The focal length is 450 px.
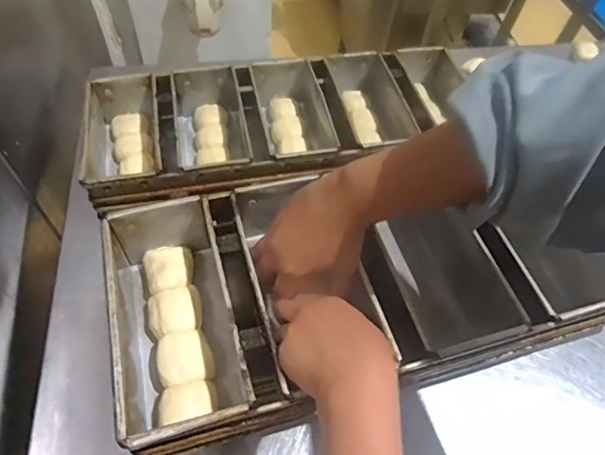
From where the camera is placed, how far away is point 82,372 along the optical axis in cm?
51.9

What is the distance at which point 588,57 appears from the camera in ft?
2.975

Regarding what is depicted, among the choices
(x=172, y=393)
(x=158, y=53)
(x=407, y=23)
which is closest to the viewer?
(x=172, y=393)

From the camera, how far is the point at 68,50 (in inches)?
41.13

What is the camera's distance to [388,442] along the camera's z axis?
0.286 metres

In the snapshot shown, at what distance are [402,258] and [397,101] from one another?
1.052ft

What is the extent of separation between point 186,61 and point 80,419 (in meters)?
0.951

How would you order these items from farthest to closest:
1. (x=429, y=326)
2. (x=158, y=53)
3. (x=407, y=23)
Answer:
(x=407, y=23) → (x=158, y=53) → (x=429, y=326)

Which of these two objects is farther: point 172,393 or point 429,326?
point 429,326

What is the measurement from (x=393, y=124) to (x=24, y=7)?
81.7 cm

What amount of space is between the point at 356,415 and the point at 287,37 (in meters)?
2.408

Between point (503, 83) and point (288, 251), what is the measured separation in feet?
0.691

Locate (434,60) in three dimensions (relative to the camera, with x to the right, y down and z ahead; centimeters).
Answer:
(23.3, -29.5, 79.0)

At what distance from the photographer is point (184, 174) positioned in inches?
23.13

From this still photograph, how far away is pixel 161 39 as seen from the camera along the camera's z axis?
45.52 inches

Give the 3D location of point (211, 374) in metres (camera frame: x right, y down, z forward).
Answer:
(-0.085, 0.137, 0.416)

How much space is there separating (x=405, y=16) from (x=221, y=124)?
1030mm

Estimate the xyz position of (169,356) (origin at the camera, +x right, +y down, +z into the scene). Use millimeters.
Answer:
(-121, 117, 407)

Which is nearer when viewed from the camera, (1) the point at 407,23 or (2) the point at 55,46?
(2) the point at 55,46

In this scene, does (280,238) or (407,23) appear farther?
(407,23)

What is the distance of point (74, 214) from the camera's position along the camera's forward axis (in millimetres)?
637

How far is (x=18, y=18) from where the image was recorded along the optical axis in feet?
3.067

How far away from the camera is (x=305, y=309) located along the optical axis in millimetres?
362
